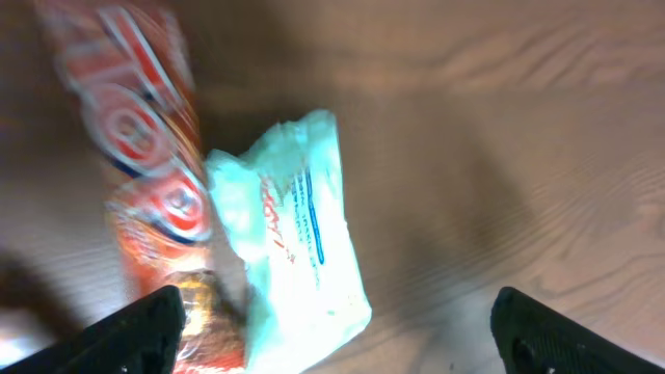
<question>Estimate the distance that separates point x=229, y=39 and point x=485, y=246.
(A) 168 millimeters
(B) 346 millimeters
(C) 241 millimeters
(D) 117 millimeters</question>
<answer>C</answer>
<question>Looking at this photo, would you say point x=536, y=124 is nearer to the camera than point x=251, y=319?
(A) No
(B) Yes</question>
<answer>A</answer>
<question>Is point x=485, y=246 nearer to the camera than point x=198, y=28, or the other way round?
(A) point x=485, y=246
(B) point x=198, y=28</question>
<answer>B</answer>
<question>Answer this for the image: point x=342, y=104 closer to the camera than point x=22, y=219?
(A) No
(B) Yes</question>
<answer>A</answer>
